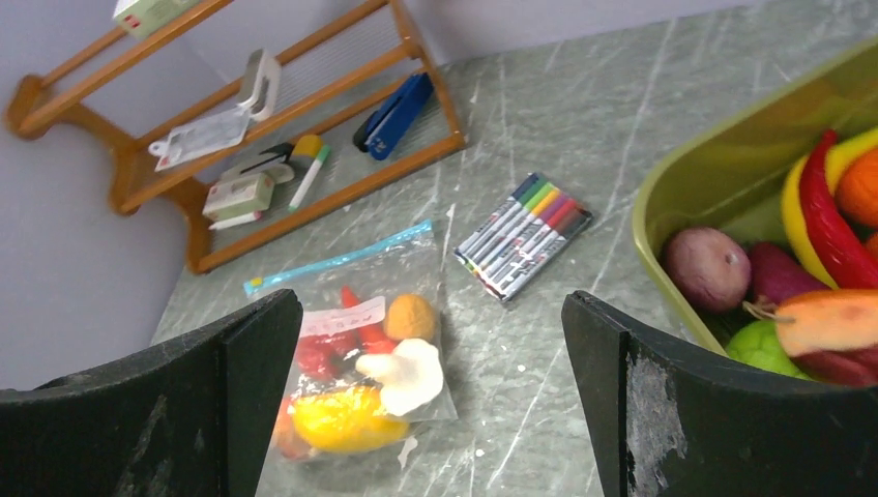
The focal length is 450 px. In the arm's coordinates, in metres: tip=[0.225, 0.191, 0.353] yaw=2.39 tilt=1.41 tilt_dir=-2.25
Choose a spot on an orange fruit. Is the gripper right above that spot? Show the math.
Orange fruit: at (857, 185)
Going straight down, the gripper lands at: (588, 433)
Offset right in the image ≈ 0.248 m
Offset up in the image ≈ 0.164 m
Image right, in the arm's axes = (cos(yaw), sin(yaw)) = (cos(2.39), sin(2.39)) = (-0.731, 0.683)
Image up, in the arm's axes = (-sin(yaw), cos(yaw)) = (-0.683, -0.731)
Move = offset right × image right + offset up × image up = 0.248 × (-0.731, 0.683) + 0.164 × (-0.683, -0.731) = (-0.293, 0.050) m
Target = tip + move = (0.225, 0.191) + (-0.293, 0.050) = (-0.068, 0.241) m
Length of the move = √((-0.293)² + 0.050²) = 0.297 m
Lined up (within 0.02 m)? 0.297 ≥ 0.02, so no
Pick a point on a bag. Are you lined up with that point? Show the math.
Bag: at (367, 387)
Going straight down, the gripper lands at: (588, 433)
Offset right in the image ≈ -0.211 m
Offset up in the image ≈ 0.047 m
Image right, in the arm's axes = (cos(yaw), sin(yaw)) = (cos(2.39), sin(2.39)) = (-0.731, 0.683)
Image up, in the arm's axes = (-sin(yaw), cos(yaw)) = (-0.683, -0.731)
Move = offset right × image right + offset up × image up = -0.211 × (-0.731, 0.683) + 0.047 × (-0.683, -0.731) = (0.122, -0.178) m
Target = tip + move = (0.225, 0.191) + (0.122, -0.178) = (0.347, 0.013) m
Length of the move = √(0.122² + (-0.178)²) = 0.216 m
Lined up (within 0.02 m)? 0.216 ≥ 0.02, so no
